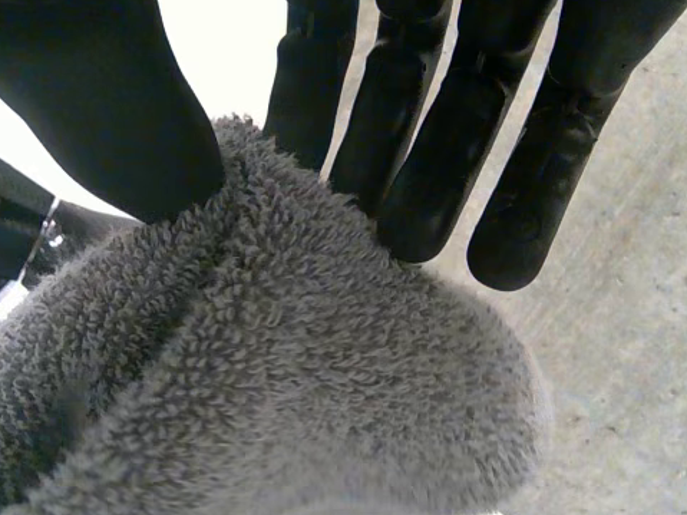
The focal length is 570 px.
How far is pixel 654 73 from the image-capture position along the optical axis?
2.247ft

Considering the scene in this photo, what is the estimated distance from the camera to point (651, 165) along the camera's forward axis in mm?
670

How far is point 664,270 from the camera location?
64.4 centimetres

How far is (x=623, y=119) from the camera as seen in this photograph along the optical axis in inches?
27.41

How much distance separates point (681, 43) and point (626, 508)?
1.773ft

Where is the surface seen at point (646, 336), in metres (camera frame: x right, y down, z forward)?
(0.344, 0.090, 0.644)

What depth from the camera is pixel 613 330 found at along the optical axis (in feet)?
2.180

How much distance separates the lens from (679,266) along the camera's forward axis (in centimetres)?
63.7

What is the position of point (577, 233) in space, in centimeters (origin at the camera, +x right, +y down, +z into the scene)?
(28.9, -3.0, 70.5)

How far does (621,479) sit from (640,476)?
2.0 cm

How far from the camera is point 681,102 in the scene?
0.663 metres

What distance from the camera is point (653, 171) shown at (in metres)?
0.668

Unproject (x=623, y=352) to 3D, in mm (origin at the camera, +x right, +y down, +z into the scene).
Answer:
(323, 110, 654)

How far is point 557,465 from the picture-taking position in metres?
0.673

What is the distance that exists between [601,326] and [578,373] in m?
0.063
